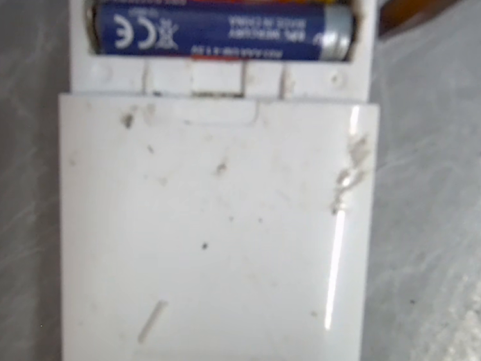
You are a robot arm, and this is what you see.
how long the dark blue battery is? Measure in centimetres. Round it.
4 cm.
